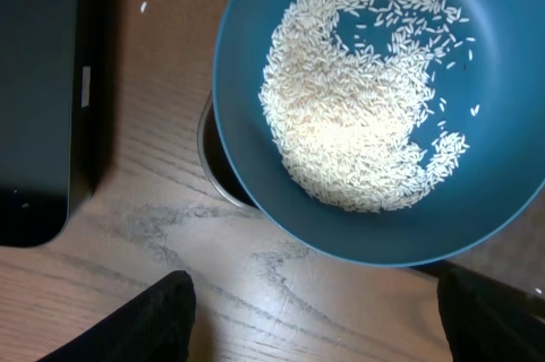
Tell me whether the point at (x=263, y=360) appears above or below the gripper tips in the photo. Below.
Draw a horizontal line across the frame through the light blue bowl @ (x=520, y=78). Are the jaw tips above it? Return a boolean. False.
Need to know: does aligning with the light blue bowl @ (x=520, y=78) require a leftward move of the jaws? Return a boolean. False
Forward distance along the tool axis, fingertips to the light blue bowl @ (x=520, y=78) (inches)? 6.1 inches.
